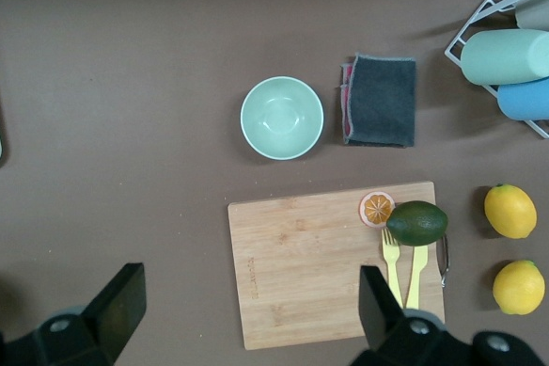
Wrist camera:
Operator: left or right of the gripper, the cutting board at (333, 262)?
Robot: right
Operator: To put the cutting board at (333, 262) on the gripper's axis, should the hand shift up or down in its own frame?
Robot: down
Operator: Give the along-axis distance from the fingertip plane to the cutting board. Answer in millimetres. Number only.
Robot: 397
